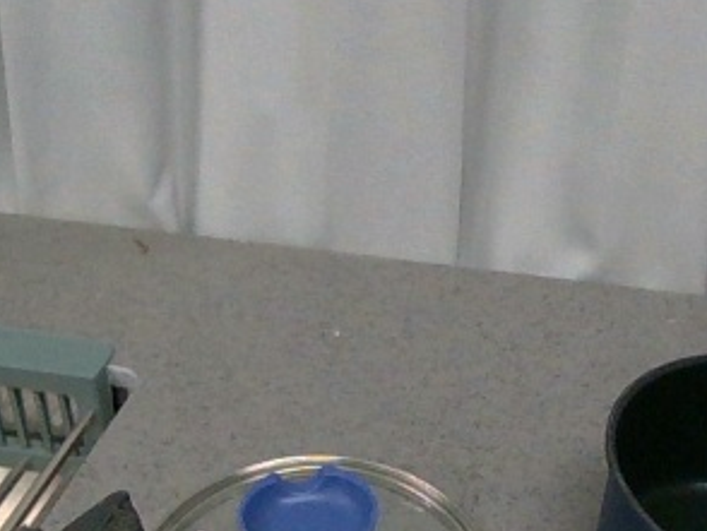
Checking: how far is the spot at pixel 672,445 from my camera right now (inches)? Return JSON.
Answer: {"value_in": 19.0}
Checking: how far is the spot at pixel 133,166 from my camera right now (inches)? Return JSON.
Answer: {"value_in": 29.6}
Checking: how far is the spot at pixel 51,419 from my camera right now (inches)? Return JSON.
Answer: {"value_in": 24.7}
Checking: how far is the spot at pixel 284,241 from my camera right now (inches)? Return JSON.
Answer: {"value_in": 29.7}
